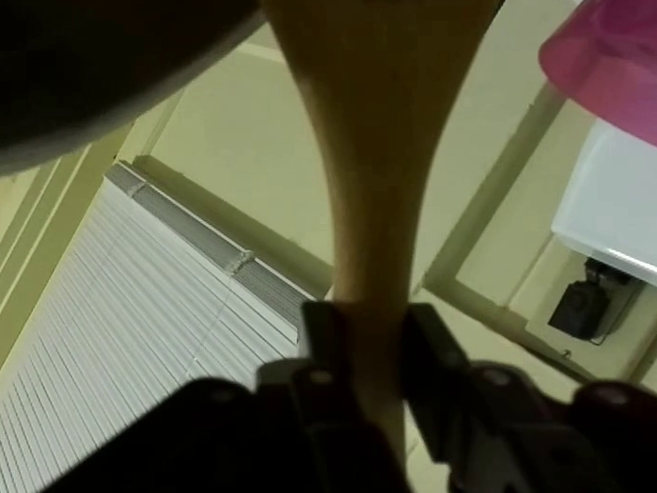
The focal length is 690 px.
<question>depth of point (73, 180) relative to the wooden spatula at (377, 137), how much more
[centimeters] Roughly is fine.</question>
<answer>119 centimeters</answer>
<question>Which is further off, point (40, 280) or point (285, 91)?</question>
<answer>Point (40, 280)</answer>
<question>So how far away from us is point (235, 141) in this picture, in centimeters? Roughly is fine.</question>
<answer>111 centimeters</answer>
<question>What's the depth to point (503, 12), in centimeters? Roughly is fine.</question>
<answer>63 centimeters</answer>
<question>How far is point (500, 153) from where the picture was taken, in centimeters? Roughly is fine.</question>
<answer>57 centimeters</answer>
